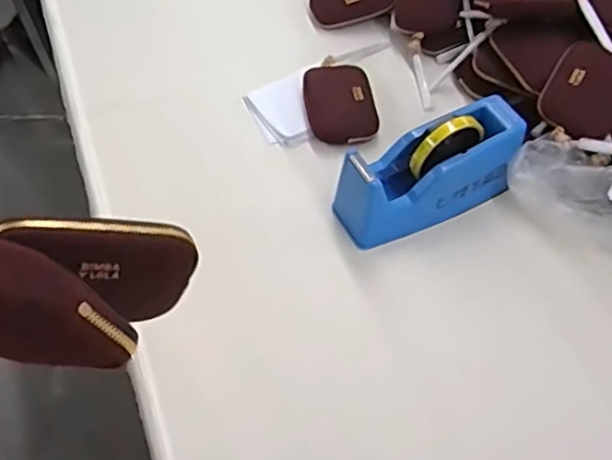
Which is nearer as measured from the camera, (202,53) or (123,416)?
(202,53)

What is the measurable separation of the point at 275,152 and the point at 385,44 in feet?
0.801

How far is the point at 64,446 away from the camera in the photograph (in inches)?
53.24

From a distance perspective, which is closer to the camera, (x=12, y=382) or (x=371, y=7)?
(x=371, y=7)

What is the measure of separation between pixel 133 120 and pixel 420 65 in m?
0.381

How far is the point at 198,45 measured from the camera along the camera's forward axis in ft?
2.798

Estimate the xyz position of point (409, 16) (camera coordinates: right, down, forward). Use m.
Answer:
(0.143, -0.293, 0.841)

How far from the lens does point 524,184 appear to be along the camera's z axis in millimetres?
655

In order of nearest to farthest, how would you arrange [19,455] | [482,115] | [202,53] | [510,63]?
[482,115] → [510,63] → [202,53] → [19,455]

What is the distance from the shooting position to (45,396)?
1400mm

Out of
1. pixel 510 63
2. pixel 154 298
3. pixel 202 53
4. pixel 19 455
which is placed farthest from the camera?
pixel 19 455

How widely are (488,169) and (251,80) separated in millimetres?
341

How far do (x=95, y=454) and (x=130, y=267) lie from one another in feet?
3.764

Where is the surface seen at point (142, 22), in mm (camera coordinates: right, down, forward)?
(-234, -297, 889)

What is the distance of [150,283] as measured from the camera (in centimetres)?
37.7

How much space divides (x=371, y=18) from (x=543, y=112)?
11.70 inches

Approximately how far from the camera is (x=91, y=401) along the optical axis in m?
1.398

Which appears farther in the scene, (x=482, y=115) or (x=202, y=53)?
(x=202, y=53)

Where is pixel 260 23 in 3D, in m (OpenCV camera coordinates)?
(-0.064, -0.292, 0.873)

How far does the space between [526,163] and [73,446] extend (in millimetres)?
1160

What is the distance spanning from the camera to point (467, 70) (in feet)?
2.585

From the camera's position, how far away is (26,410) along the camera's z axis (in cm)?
138.8

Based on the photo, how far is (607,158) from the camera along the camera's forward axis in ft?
2.173
